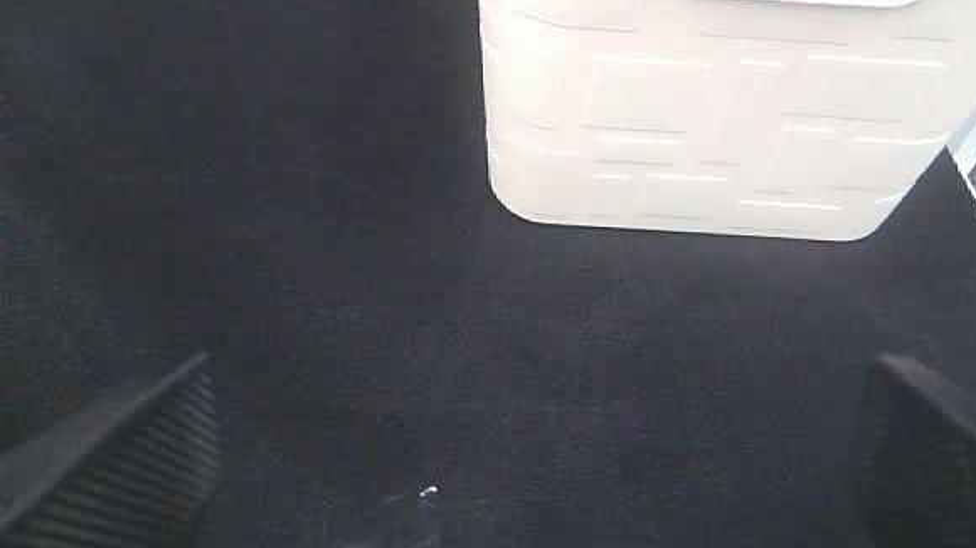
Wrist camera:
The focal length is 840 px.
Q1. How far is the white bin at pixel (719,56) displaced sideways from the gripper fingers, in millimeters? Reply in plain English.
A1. 75 millimeters right.

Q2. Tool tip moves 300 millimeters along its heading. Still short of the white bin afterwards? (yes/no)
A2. no

